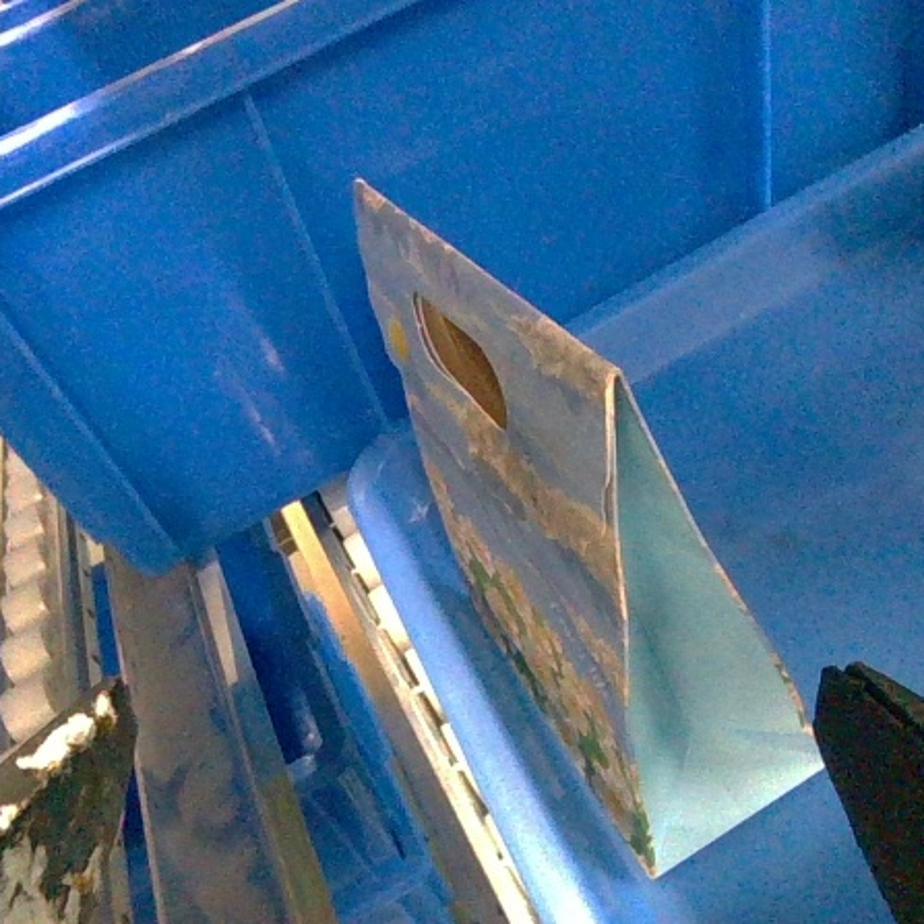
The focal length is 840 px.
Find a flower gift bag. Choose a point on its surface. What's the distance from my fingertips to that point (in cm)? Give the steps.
Where the fingertips would meet: pixel (485, 708), depth ~ 10.0 cm
Flower gift bag: pixel (604, 598), depth ~ 15.2 cm
Forward = object depth - fingertip depth = 15.2 - 10.0 = 5.2 cm
Right of the fingertips ~ 2.6 cm
Down from the fingertips ~ -0.8 cm
Distance = sqrt(forward**2 + right**2 + down**2) = sqrt(5.2**2 + 2.6**2 + (-0.8)**2) = 5.9 cm
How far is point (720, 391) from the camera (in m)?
0.336
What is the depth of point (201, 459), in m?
0.324
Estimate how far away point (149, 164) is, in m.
0.253
